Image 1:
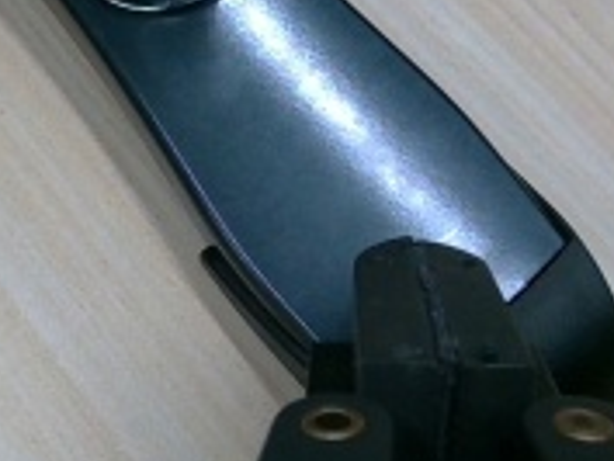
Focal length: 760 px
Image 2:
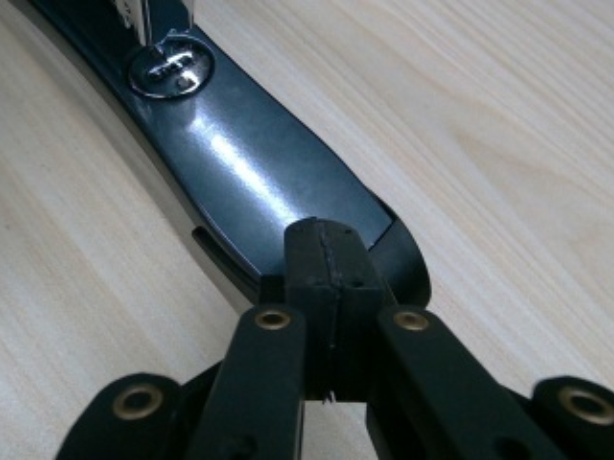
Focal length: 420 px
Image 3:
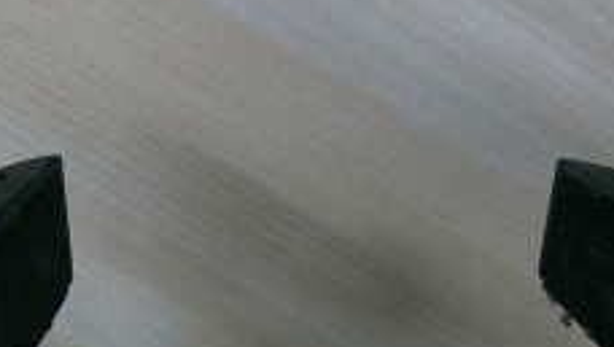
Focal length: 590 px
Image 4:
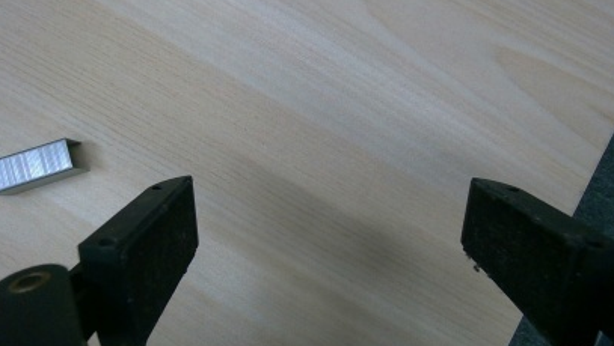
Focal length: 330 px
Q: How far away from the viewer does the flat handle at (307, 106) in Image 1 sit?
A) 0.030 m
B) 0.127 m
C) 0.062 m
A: B
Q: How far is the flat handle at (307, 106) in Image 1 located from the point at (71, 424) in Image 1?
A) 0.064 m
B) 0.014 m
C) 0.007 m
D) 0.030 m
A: A
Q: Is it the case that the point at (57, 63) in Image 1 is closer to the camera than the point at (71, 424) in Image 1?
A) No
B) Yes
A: A
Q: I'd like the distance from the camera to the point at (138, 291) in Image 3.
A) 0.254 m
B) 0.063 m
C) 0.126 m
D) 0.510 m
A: C
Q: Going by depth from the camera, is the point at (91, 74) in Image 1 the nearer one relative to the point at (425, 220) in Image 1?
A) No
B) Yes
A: A
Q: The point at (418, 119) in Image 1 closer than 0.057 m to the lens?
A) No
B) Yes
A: A
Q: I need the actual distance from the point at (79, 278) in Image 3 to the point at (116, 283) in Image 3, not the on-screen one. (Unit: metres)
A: 0.008 m
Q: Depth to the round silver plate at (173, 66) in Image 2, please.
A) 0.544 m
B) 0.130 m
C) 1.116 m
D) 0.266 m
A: B
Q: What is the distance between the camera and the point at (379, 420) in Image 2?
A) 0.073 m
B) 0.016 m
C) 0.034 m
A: A
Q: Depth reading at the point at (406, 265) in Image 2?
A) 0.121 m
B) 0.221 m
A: A
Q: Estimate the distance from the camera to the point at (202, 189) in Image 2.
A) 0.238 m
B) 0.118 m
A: B
